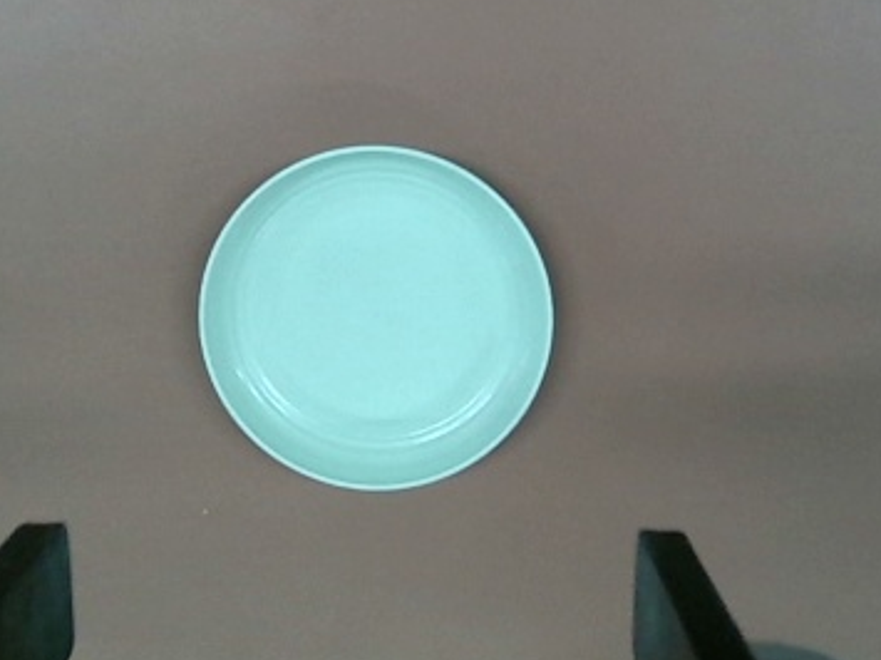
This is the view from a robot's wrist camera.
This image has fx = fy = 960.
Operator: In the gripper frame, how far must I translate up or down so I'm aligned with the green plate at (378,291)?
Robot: 0.037m down
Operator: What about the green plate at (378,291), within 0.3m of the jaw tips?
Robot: no
